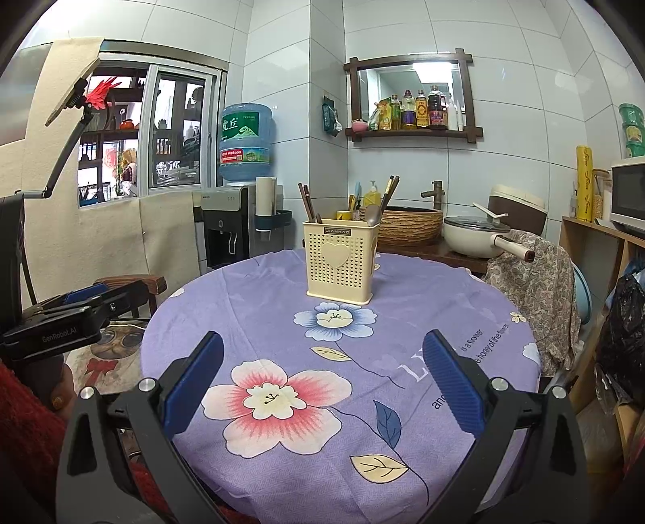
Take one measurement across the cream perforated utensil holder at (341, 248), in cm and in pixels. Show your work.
Real size ~ 13.6 cm
Edges: (306, 257), (373, 264)
Apparent size = sqrt((373 - 306)**2 + (264 - 257)**2) = 67 px
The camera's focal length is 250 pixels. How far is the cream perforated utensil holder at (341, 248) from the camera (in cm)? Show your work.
Depth = focal length * real size / apparent size = 250 * 13.6 / 67 = 50.7 cm
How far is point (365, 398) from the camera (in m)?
0.242
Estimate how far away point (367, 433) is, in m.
0.194
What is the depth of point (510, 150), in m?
0.914
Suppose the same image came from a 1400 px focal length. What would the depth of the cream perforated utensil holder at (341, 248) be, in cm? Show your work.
Depth = focal length * real size / apparent size = 1400 * 13.6 / 67 = 284.2 cm
